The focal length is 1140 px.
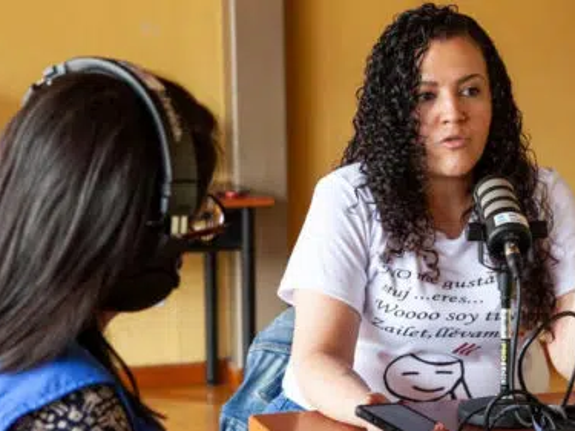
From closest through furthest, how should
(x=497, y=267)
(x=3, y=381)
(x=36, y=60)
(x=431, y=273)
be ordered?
(x=3, y=381) → (x=497, y=267) → (x=431, y=273) → (x=36, y=60)

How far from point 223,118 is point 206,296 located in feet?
2.21

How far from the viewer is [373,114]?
2063 millimetres

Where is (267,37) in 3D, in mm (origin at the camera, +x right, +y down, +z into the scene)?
(-72, -650, 4158)

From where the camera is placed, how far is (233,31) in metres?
4.13

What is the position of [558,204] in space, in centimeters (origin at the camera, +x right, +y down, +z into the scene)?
(49, -2, 204)

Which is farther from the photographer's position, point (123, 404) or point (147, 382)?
point (147, 382)

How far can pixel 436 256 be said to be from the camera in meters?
1.93

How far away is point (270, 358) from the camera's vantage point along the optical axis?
200 cm

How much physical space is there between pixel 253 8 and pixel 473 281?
2.40 metres

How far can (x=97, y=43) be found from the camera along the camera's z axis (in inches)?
163

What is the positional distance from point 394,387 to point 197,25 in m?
2.58

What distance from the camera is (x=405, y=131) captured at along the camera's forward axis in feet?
6.58

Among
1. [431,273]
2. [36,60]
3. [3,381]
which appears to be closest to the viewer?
[3,381]

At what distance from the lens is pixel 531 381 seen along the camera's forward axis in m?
2.06

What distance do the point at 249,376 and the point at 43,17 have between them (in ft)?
7.93

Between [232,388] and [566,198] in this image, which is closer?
[566,198]

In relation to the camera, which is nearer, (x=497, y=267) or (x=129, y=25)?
(x=497, y=267)

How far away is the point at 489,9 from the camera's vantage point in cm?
449

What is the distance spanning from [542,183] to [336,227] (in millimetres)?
416

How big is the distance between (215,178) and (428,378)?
786 millimetres

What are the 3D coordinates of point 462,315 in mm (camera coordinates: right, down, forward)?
(293, 167, 1891)

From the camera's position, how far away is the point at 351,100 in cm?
441
